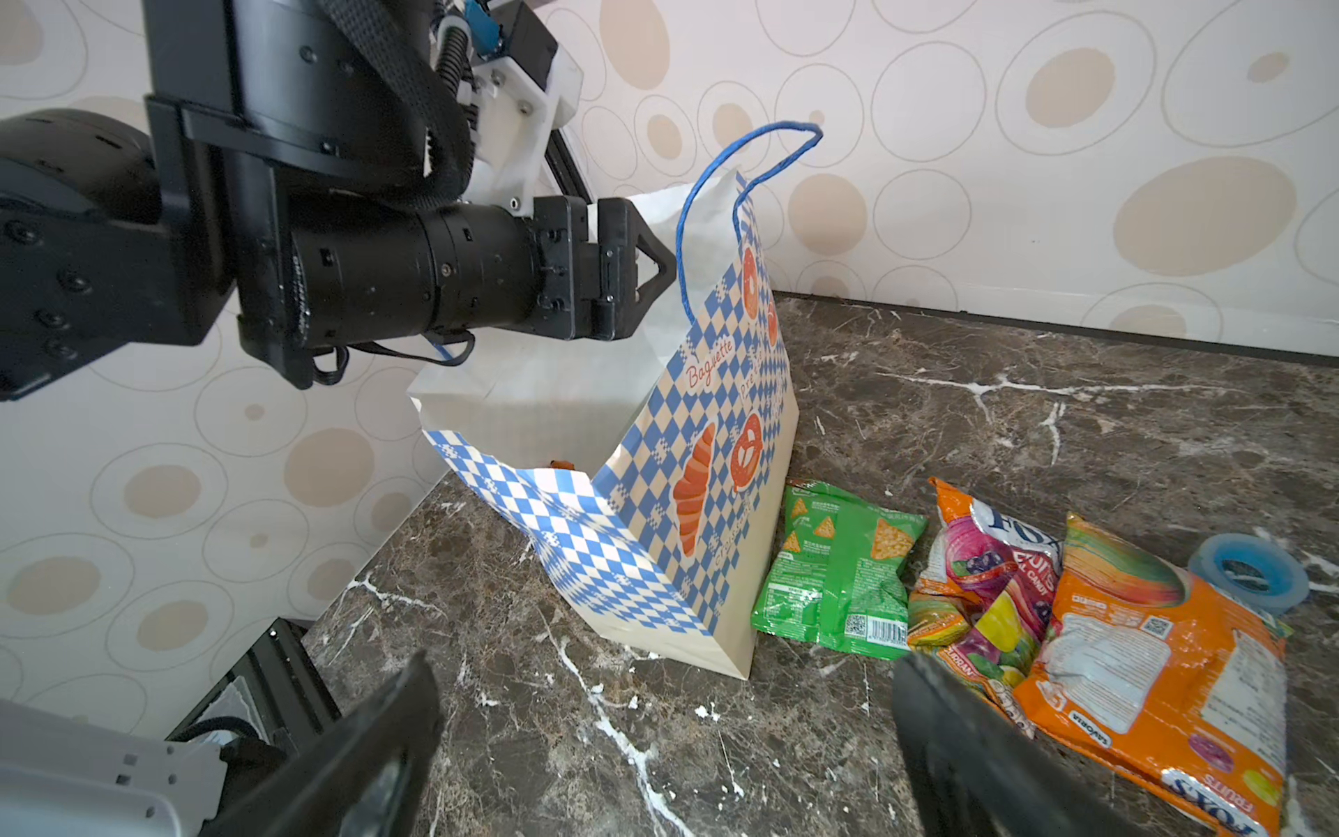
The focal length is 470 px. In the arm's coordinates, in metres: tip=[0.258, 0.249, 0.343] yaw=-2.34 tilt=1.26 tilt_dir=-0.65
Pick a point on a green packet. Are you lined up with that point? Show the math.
Green packet: pixel (841, 572)
Spot straight below the gripper: (829, 835)
Offset right in the image ≈ 0.050 m
Offset up in the image ≈ 0.146 m
Image right, in the arm's axes = (cos(yaw), sin(yaw)) = (cos(-2.34), sin(-2.34)) = (-0.696, -0.718)
Image up, in the arm's axes = (-sin(yaw), cos(yaw)) = (0.718, -0.696)
Move = offset right * image right + offset up * image up = 0.050 * (-0.696, -0.718) + 0.146 * (0.718, -0.696) = (0.070, -0.138) m
Goal = tip + move = (0.258, 0.249) + (0.070, -0.138) = (0.328, 0.111) m
Distance to move = sqrt(0.070^2 + (-0.138)^2) = 0.155 m
Lined up (within 0.02 m)? 0.155 >= 0.02, so no
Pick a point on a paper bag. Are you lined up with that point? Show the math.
Paper bag: pixel (653, 522)
Spot straight below the gripper: (829, 835)
Offset right in the image ≈ -0.043 m
Offset up in the image ≈ 0.105 m
Image right, in the arm's axes = (cos(yaw), sin(yaw)) = (cos(-2.34), sin(-2.34)) = (-0.696, -0.718)
Image up, in the arm's axes = (-sin(yaw), cos(yaw)) = (0.718, -0.696)
Move = offset right * image right + offset up * image up = -0.043 * (-0.696, -0.718) + 0.105 * (0.718, -0.696) = (0.105, -0.042) m
Goal = tip + move = (0.258, 0.249) + (0.105, -0.042) = (0.363, 0.207) m
Distance to move = sqrt(0.105^2 + (-0.042)^2) = 0.113 m
Lined up (within 0.02 m)? 0.113 >= 0.02, so no
